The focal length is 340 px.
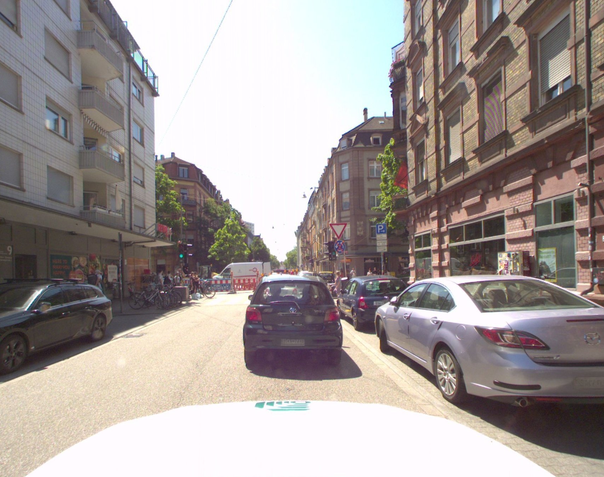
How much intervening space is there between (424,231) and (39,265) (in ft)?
54.3

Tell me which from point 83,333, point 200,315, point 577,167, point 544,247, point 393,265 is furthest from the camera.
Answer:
point 393,265

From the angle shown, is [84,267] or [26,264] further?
[84,267]

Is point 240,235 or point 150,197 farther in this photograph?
point 240,235

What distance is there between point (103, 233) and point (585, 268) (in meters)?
17.8

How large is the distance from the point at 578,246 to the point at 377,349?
17.0ft

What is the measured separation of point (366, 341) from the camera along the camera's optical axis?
755 centimetres

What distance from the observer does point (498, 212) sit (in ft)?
36.2

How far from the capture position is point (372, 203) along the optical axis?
4173cm

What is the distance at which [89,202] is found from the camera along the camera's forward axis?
58.9 feet

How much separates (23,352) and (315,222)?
63.6 metres

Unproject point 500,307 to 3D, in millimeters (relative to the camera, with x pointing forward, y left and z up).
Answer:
(4084, -2269, -794)

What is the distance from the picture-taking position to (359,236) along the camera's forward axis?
40668 millimetres

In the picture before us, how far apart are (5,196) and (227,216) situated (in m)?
45.4

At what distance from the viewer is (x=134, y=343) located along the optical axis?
25.0 feet

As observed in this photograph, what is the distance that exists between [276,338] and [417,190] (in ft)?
46.1

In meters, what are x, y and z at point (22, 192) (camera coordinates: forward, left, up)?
(11.83, 10.06, 1.63)

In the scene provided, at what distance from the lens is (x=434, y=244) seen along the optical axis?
15285mm

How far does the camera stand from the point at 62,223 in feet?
42.7

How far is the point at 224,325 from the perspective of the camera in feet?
32.2

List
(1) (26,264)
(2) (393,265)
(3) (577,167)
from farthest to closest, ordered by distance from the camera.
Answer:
(2) (393,265)
(1) (26,264)
(3) (577,167)

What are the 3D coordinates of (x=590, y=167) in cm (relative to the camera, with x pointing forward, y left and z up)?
(788, -603, 142)

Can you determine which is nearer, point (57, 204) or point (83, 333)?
point (83, 333)
